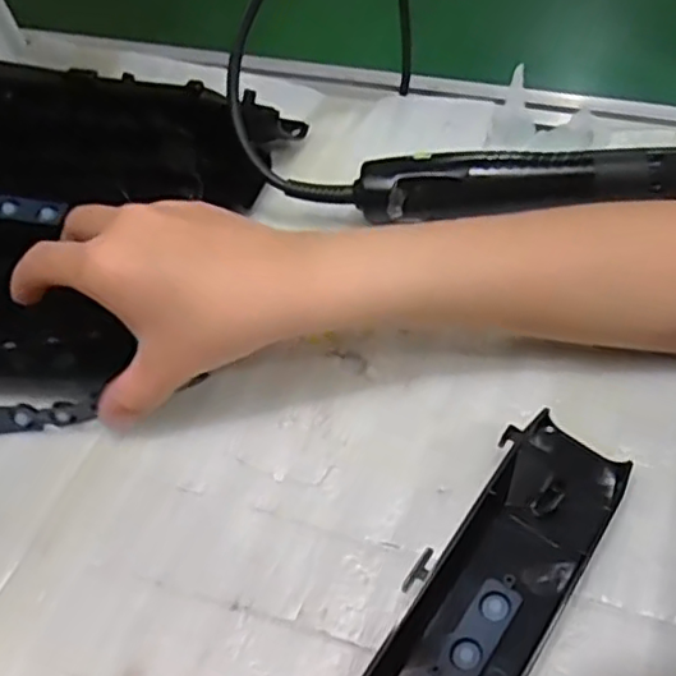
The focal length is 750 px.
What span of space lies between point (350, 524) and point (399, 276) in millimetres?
113

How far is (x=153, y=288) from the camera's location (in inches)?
12.85

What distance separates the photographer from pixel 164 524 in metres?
0.355

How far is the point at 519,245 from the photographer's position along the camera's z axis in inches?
13.10

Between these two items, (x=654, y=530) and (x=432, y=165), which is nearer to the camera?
(x=654, y=530)

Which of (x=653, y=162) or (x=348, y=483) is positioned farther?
(x=653, y=162)

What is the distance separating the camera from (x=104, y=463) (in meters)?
0.377

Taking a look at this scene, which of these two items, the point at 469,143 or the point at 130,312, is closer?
the point at 130,312

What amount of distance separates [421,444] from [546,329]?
8.1 cm

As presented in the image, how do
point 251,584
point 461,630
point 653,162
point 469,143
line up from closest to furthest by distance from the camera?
point 461,630
point 251,584
point 653,162
point 469,143

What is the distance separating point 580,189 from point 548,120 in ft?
0.379

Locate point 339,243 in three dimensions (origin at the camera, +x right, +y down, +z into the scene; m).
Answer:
(0.002, -0.042, 0.335)

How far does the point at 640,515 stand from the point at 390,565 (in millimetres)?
112

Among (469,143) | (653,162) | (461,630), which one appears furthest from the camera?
(469,143)

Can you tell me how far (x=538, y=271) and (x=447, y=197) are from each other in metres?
0.114

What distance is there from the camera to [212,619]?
325 millimetres

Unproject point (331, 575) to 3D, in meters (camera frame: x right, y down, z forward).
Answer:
(-0.002, 0.102, 0.326)

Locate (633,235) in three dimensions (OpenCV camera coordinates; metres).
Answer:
(0.135, -0.047, 0.327)

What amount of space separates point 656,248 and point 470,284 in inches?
3.36

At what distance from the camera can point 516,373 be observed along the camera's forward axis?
0.370m

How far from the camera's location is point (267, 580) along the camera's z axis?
33.1 cm

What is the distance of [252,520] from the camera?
34.9 cm

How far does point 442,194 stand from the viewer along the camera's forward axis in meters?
0.426
